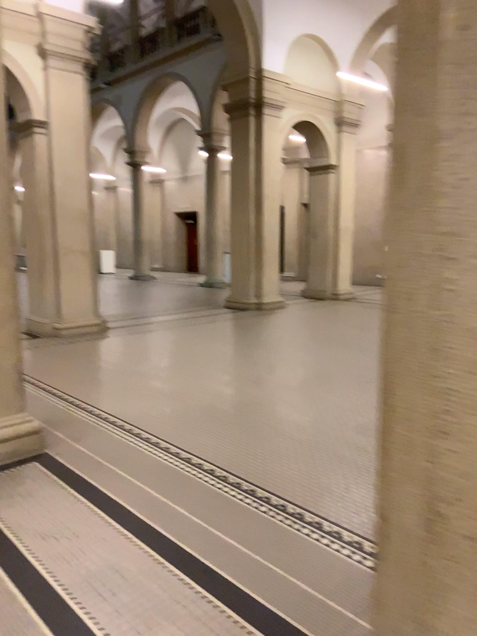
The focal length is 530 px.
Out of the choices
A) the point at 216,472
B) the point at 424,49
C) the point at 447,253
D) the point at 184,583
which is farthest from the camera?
the point at 216,472

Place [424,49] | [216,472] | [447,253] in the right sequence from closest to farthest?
1. [447,253]
2. [424,49]
3. [216,472]

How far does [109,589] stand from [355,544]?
1163mm

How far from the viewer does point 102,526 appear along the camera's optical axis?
2.75 metres

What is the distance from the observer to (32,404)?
4.68 m

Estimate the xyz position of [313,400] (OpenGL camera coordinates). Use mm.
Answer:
(663, -756, -4758)

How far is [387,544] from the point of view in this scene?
3.20 feet

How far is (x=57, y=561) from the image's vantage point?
2.45 m

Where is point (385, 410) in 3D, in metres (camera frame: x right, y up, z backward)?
(0.26, -0.17, -0.95)

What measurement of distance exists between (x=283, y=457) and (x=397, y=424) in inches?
110

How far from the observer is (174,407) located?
462 cm

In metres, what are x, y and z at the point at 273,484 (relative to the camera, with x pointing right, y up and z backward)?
(0.21, -1.03, -3.22)

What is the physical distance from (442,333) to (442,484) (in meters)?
0.19

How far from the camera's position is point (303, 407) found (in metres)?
4.59

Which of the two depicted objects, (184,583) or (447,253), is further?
(184,583)

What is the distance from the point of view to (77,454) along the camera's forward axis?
370cm

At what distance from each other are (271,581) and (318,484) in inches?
37.9

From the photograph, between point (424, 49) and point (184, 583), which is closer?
point (424, 49)

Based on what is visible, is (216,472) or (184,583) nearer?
(184,583)

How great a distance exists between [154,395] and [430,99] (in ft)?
14.3

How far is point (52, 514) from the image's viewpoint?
2.89 m

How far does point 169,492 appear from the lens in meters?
3.14

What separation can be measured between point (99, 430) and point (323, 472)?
1.80 meters
